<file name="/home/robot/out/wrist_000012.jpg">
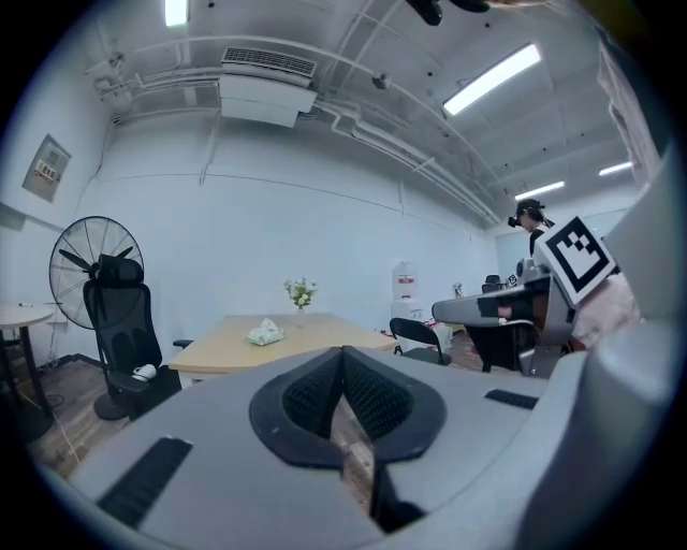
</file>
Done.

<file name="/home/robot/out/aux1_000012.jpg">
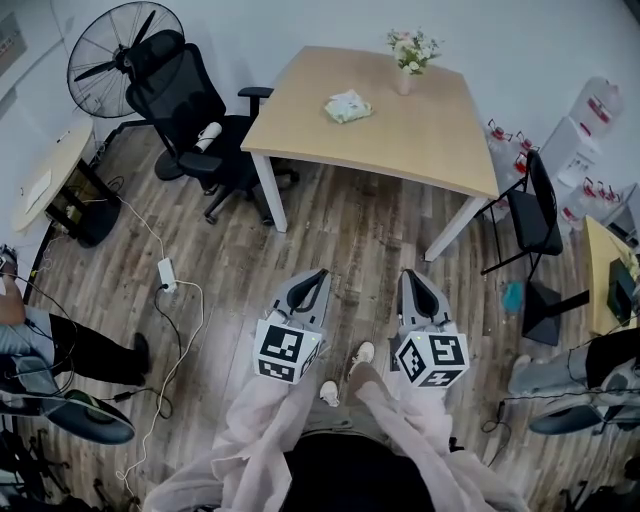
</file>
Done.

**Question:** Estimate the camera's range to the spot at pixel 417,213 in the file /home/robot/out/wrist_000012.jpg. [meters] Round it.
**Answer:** 2.5 m or so.

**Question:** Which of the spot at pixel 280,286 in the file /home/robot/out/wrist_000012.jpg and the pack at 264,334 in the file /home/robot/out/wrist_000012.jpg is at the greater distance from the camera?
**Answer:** The spot at pixel 280,286 in the file /home/robot/out/wrist_000012.jpg is farther.

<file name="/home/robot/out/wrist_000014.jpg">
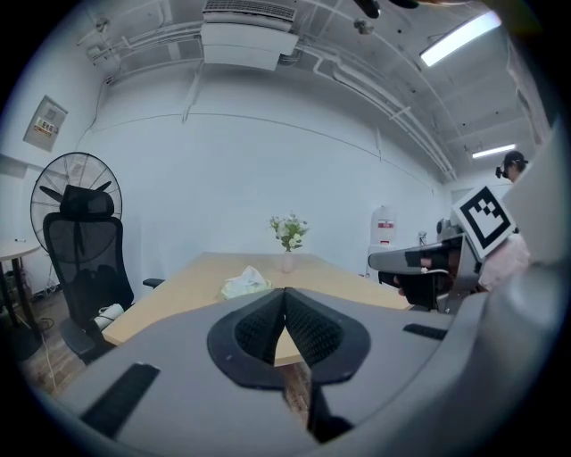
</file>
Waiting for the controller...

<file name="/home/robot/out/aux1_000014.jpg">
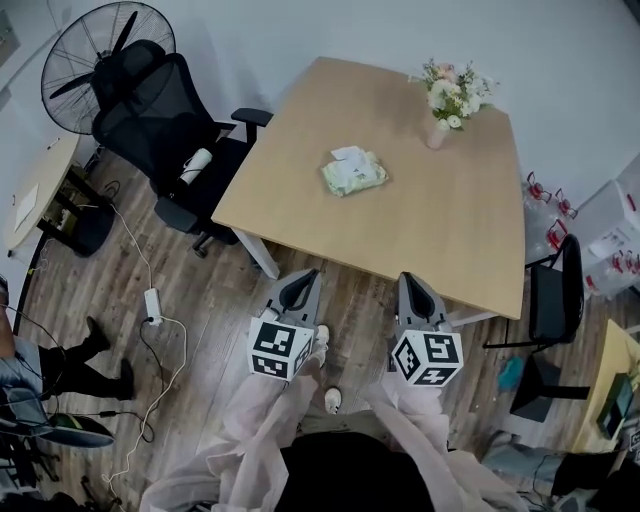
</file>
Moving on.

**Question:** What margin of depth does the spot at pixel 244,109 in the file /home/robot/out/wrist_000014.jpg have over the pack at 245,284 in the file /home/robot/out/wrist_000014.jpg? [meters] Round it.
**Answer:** It's 0.7 m farther away.

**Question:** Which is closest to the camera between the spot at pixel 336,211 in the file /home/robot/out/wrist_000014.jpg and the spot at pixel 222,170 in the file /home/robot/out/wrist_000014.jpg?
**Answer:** The spot at pixel 222,170 in the file /home/robot/out/wrist_000014.jpg is in front.

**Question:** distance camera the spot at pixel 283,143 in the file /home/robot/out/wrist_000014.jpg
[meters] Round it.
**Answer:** Its depth is about 1.2 m.

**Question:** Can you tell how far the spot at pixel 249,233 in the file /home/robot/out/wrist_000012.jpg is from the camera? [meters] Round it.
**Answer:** Somewhere near 1.4 m.

